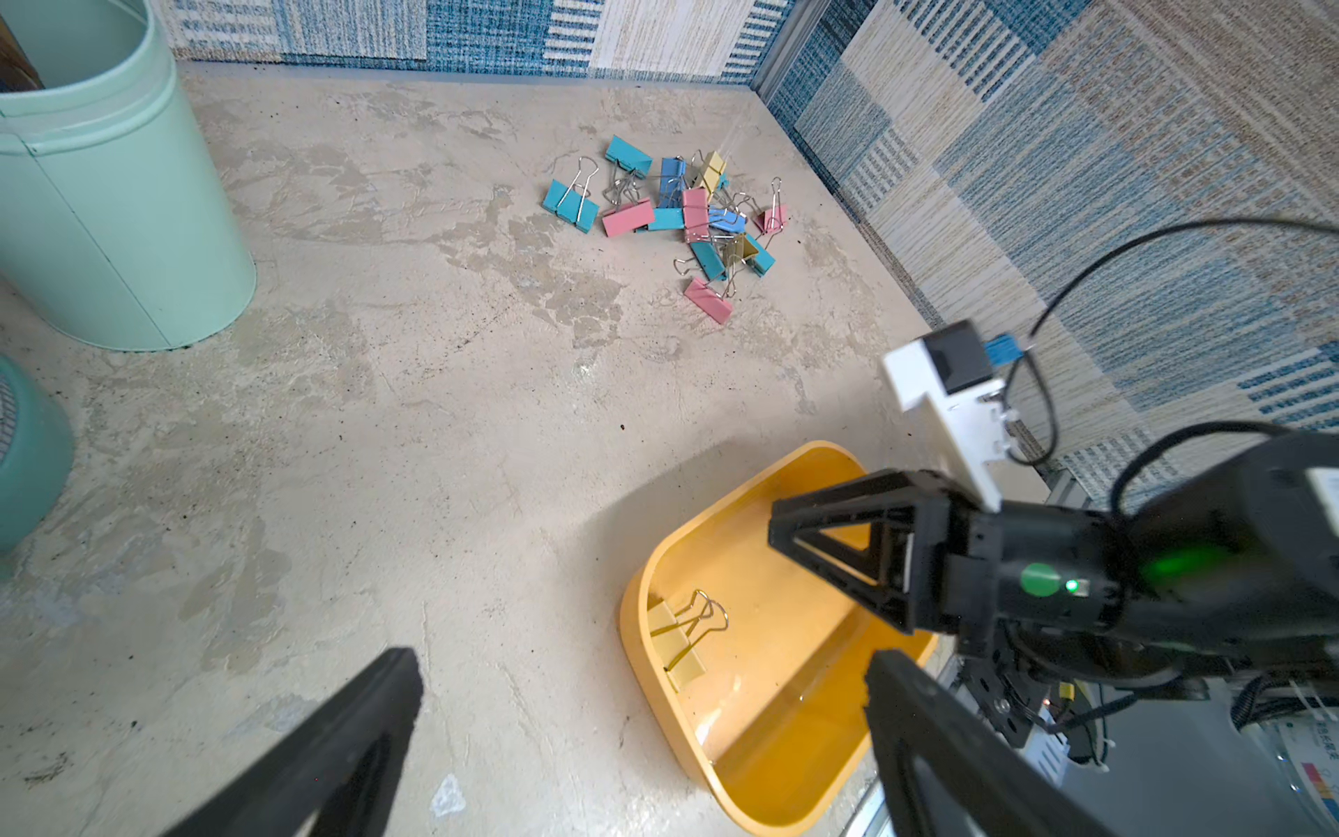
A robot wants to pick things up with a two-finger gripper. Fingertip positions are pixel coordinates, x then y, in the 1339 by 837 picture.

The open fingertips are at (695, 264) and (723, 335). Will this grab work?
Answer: No

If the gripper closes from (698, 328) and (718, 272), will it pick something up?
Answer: No

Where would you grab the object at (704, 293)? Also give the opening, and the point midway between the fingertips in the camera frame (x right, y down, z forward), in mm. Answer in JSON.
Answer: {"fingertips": [[682, 272], [738, 329]], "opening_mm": 81, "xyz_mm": [66, -104, 496]}

